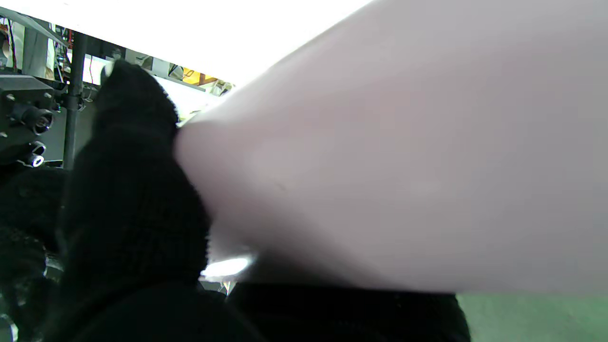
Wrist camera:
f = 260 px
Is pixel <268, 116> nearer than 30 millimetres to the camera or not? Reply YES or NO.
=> NO
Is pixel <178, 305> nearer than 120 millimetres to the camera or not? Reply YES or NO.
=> YES
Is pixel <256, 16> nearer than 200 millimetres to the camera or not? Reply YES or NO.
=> NO
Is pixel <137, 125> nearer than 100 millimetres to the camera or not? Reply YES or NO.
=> YES
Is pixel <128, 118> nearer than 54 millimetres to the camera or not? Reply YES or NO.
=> NO
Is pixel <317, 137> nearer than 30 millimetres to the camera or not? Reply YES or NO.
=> NO
